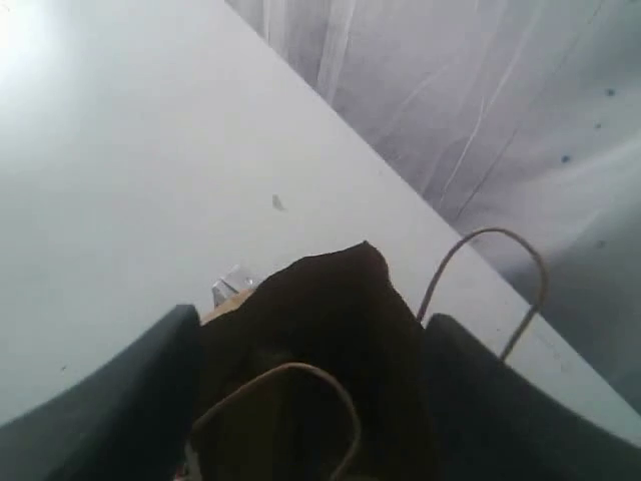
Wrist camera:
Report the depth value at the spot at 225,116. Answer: 84 cm
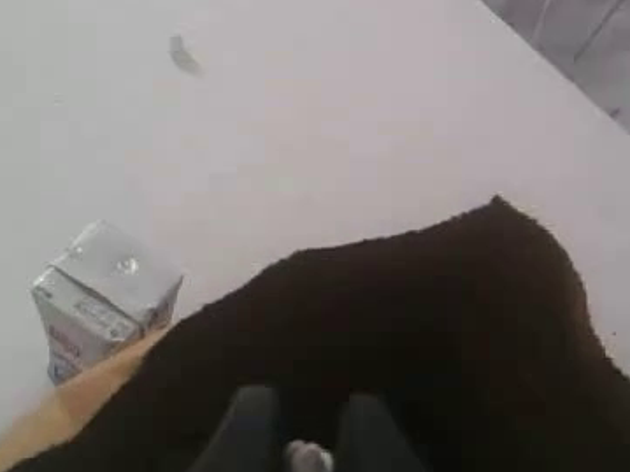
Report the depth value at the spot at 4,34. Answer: 54 cm
